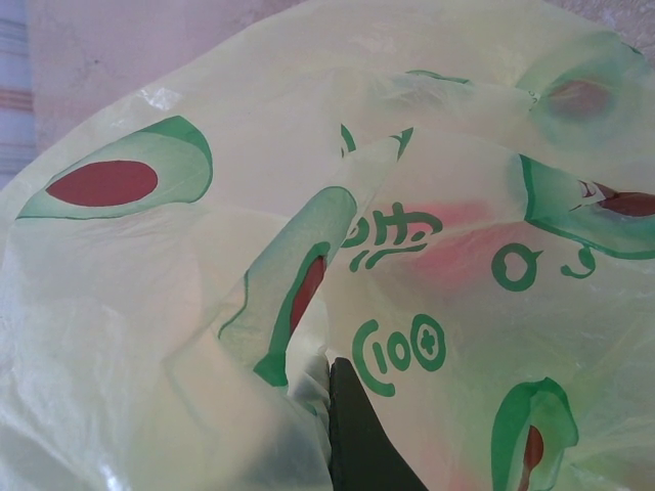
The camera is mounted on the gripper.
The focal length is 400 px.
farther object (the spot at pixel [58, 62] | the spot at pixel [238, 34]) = spot at pixel [58, 62]
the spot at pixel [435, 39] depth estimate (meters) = 0.224
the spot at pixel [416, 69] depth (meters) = 0.230
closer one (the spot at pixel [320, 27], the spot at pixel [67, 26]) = spot at pixel [320, 27]
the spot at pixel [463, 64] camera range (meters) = 0.213
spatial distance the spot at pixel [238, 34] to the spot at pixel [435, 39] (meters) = 0.166
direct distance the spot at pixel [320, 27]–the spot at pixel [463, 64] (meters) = 0.107
